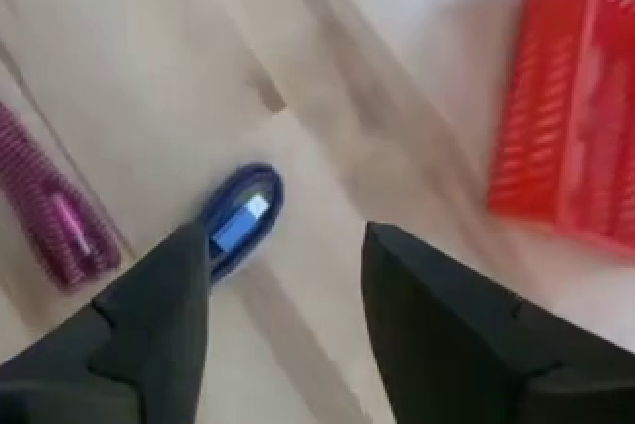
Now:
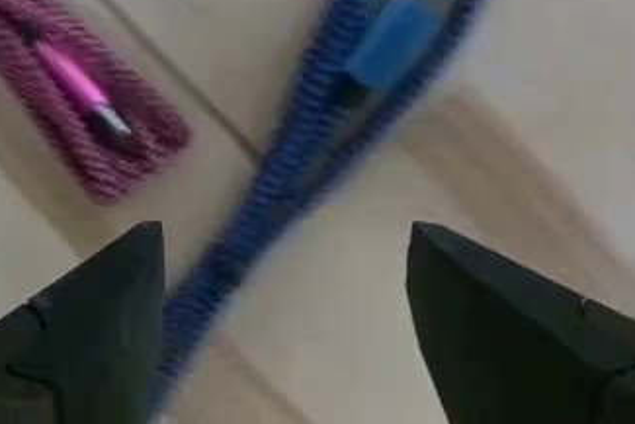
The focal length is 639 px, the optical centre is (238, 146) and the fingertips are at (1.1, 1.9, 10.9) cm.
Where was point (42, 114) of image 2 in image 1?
[36, 236]
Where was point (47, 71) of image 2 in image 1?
[53, 210]
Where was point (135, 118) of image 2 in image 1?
[95, 246]
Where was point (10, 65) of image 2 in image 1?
[27, 204]
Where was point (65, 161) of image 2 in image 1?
[45, 265]
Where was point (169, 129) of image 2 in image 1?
[110, 256]
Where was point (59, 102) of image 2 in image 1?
[56, 229]
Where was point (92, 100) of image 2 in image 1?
[75, 231]
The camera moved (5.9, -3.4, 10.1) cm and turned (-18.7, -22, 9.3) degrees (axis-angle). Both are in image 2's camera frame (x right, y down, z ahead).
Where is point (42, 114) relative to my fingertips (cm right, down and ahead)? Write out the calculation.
Match in image 1: (36, 236)
Lens distortion: small
With the camera's turn undone = (36, 236) rotated by (18.7, 22, -9.3) degrees = (288, 35)
Parallax in x = 288 - 42 = 246 px
Pixels from centre = 288 - 238 = 50 px
Depth = (focal length · move right - pixels from centre · move ahead) / parallax = (639 · 5.9 - 50 · 10.1) / 246 = (3770.1 - 505) / 246 = 3265.1 / 246 = 13.3 cm
Right of the camera = (x - centre x) · depth / focal length = (42 - 238) · 13.3 / 639 = -4.1 cm
Down from the camera = (y - centre y) · depth / focal length = (114 - 146) · 13.3 / 639 = -0.7 cm
From the fingertips = (right, down, depth) - fingertips = (-4.1, -0.7, 13.3) - (1.1, 1.9, 10.9) = (-5.2, -2.6, 2.4) cm
Would the fingertips close on that exact spot? no
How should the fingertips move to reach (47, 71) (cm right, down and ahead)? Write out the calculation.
Match in image 1: (53, 210)
Lens distortion: small
With the camera's turn undone = (53, 210) rotated by (18.7, 22, -9.3) degrees = (299, 7)
Parallax in x = 299 - 47 = 252 px
Pixels from centre = 299 - 238 = 61 px
Depth = (focal length · move right - pixels from centre · move ahead) / parallax = (639 · 5.9 - 61 · 10.1) / 252 = (3770.1 - 616.1) / 252 = 3154 / 252 = 12.5 cm
Right of the camera = (x - centre x) · depth / focal length = (47 - 238) · 12.5 / 639 = -3.7 cm
Down from the camera = (y - centre y) · depth / focal length = (71 - 146) · 12.5 / 639 = -1.5 cm
From the fingertips = (right, down, depth) - fingertips = (-3.7, -1.5, 12.5) - (1.1, 1.9, 10.9) = (-4.8, -3.4, 1.6) cm
Would the fingertips close on that exact spot? no
